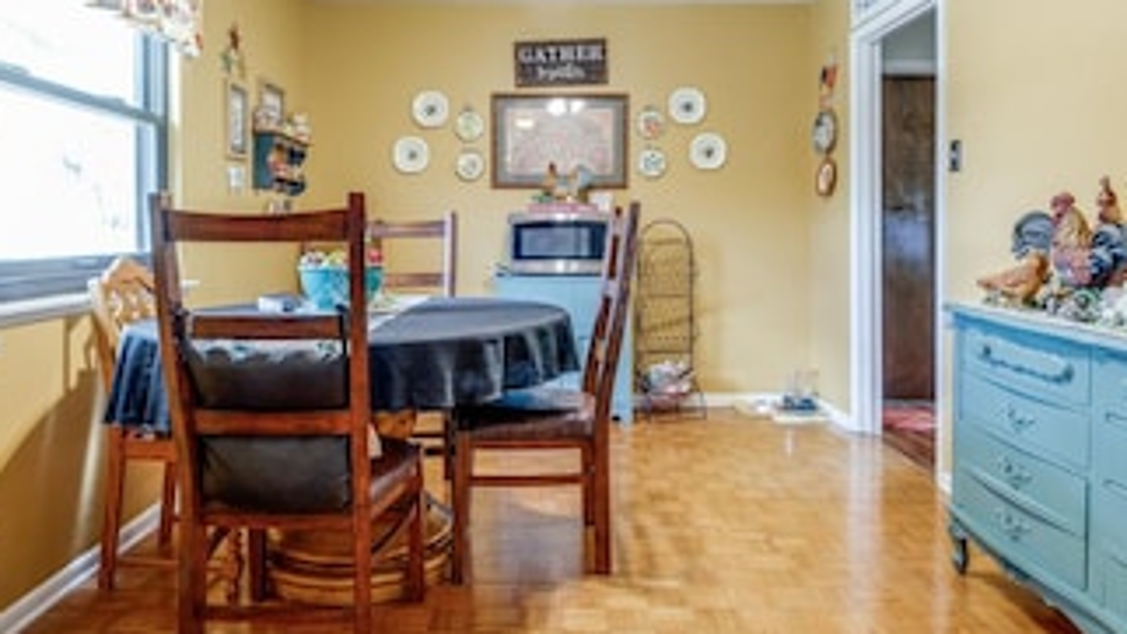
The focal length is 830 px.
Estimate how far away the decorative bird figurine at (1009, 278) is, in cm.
235.7
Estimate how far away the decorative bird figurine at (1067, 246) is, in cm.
230.7
